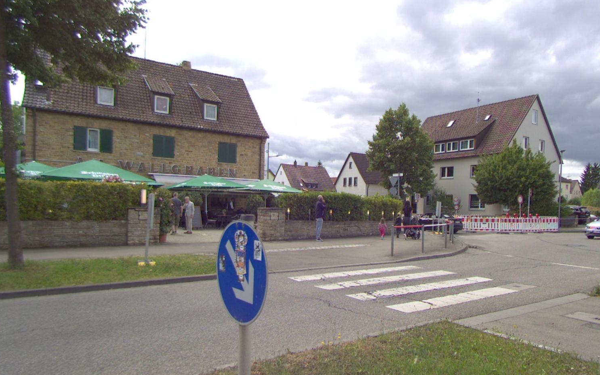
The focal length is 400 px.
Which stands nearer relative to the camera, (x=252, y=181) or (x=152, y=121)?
(x=252, y=181)

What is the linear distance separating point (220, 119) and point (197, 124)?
8.10ft

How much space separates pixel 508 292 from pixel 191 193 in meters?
17.2

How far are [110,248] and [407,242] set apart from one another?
10.3 meters

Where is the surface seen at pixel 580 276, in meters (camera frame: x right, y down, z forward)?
(6.27, 1.91, 8.57)

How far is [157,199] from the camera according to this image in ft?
46.5

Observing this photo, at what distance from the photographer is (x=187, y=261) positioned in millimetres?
9767

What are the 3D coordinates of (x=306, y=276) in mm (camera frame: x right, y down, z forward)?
(138, 1821, 8320)

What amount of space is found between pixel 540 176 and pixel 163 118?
30047 mm

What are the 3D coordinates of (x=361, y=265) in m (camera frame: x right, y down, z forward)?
(1.59, 1.92, 9.99)

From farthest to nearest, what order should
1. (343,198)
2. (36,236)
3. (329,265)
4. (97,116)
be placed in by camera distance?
1. (97,116)
2. (343,198)
3. (36,236)
4. (329,265)

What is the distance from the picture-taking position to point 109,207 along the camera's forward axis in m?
13.1

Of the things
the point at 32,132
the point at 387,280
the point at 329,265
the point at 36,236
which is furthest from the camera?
the point at 32,132

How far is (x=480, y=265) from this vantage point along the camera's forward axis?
10213mm

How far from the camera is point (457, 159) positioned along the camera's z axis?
4179cm

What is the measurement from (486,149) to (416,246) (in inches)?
1142

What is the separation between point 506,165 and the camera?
32.8m

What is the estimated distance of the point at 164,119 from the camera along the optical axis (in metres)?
26.9

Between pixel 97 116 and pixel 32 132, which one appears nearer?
pixel 32 132

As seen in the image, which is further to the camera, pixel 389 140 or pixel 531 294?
pixel 389 140

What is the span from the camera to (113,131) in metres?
25.7

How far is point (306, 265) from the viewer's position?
9.76 m

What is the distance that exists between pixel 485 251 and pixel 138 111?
22575 mm
